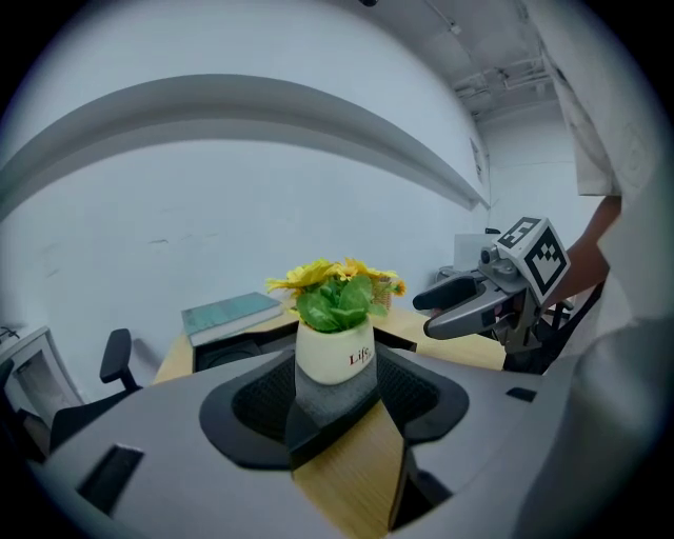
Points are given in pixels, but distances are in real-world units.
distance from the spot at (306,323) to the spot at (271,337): 151 mm
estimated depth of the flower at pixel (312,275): 180 mm
